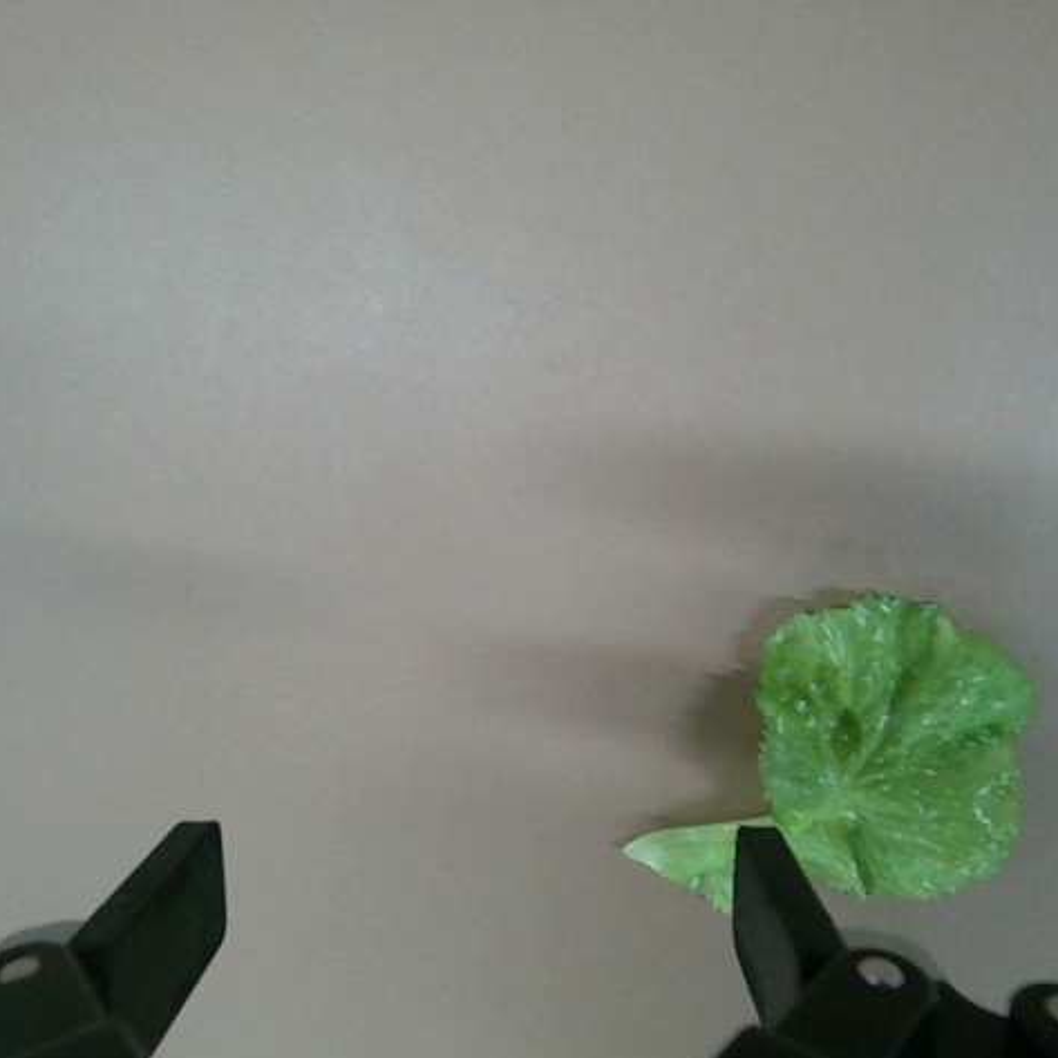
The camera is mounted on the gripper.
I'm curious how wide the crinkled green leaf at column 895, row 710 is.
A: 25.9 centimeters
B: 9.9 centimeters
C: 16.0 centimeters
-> B
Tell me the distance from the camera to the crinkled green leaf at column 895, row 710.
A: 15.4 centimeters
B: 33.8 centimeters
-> B
